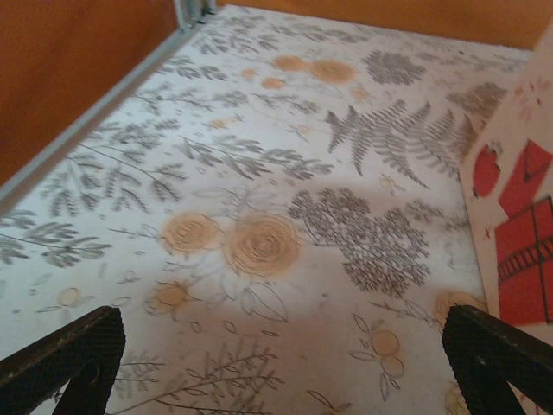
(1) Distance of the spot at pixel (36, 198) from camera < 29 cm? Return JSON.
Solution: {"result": true}
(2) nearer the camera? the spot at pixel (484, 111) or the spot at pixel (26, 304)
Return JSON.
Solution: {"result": "spot at pixel (26, 304)"}
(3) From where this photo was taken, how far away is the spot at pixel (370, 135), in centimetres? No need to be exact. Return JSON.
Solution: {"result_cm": 25}
